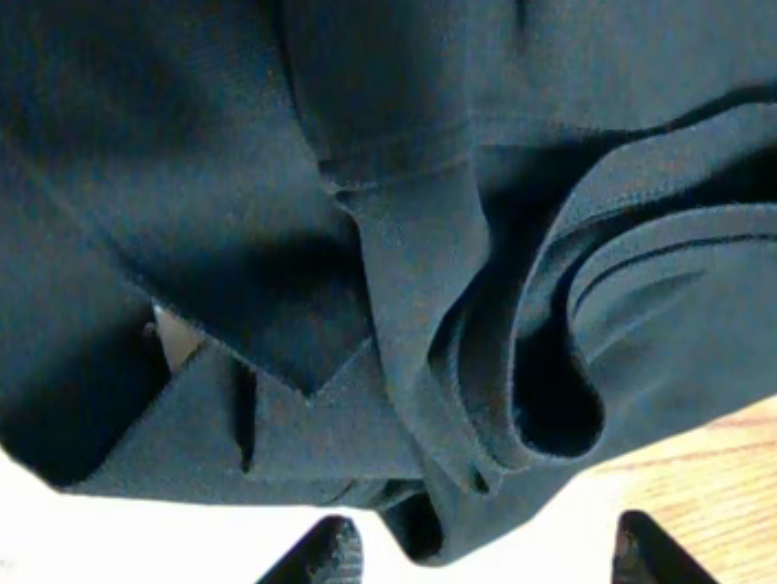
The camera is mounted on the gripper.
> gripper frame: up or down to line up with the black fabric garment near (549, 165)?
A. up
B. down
A.
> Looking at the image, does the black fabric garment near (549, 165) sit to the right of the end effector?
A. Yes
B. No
A.
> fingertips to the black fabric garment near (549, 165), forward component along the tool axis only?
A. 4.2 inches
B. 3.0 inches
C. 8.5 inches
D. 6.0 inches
A.
